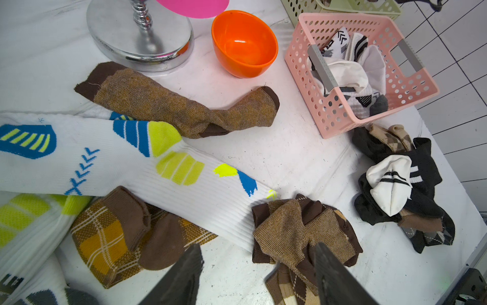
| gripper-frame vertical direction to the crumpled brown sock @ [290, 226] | Down. |
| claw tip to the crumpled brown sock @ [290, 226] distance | 12.8cm. |
